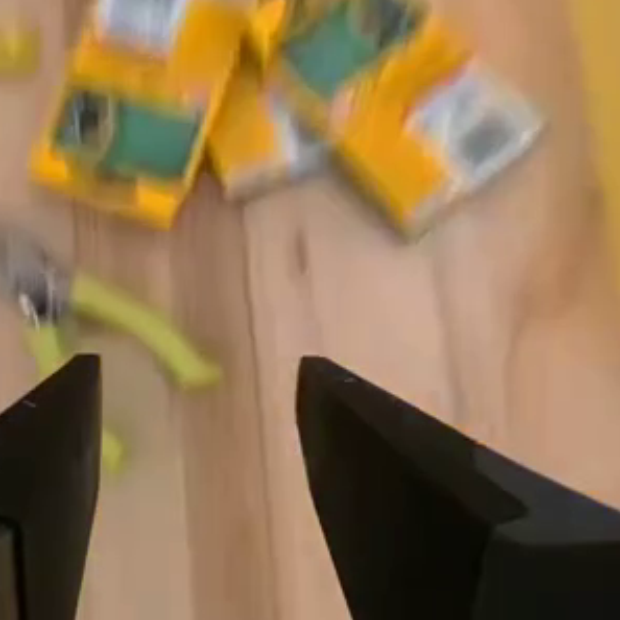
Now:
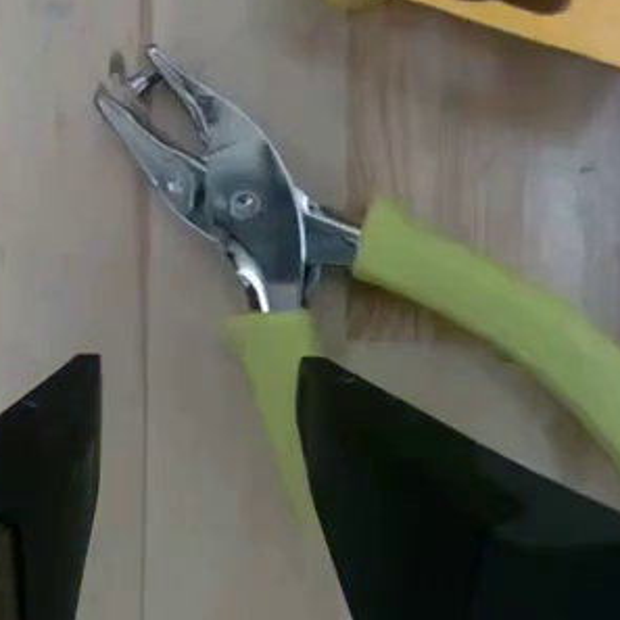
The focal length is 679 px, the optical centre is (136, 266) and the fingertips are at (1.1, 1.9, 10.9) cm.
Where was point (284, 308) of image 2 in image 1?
[46, 326]
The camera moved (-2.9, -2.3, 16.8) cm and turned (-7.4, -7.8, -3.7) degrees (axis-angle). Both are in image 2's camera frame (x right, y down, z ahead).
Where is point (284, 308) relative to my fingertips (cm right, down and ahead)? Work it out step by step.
Match in image 1: (46, 326)
Lens distortion: small
With the camera's turn undone = (46, 326) rotated by (7.4, 7.8, 3.7) degrees = (138, 235)
Disparity in x = 138 - 284 = -146 px
Pixels from centre = 138 - 136 = 2 px
Depth = (focal length * move right - pixels from centre * move ahead) / disparity = (679 * (-2.9) - 2 * 16.8) / (-146) = (-1969.1 - 33.6) / (-146) = -2002.7 / (-146) = 13.7 cm
Right of the camera = (x - centre x) * depth / focal length = (284 - 136) * 13.7 / 679 = 3.0 cm
Down from the camera = (y - centre y) * depth / focal length = (308 - 266) * 13.7 / 679 = 0.8 cm
Offset = (right, down, depth) - fingertips = (3.0, 0.8, 13.7) - (1.1, 1.9, 10.9) = (1.9, -1.1, 2.8) cm
Between the fingers? no
